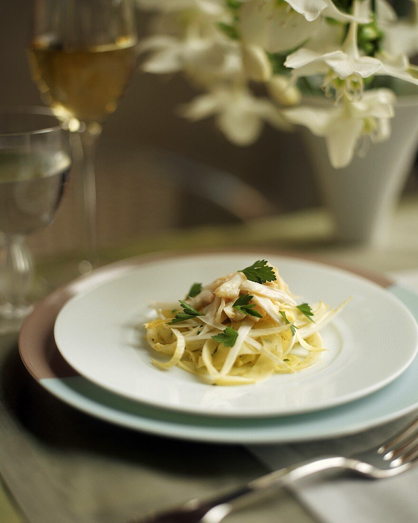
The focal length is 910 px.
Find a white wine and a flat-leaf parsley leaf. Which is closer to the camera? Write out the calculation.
White wine: pixel (82, 77), depth ≈ 62.0 cm
Flat-leaf parsley leaf: pixel (259, 272), depth ≈ 51.9 cm
Comparison: 51.9 < 62.0
Closer: flat-leaf parsley leaf
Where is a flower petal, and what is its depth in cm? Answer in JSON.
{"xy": [312, 118], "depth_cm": 59.9}
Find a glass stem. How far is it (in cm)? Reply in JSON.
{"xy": [90, 187], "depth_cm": 67.1}
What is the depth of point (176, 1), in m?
0.658
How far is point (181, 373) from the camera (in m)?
0.478
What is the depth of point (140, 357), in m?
0.494
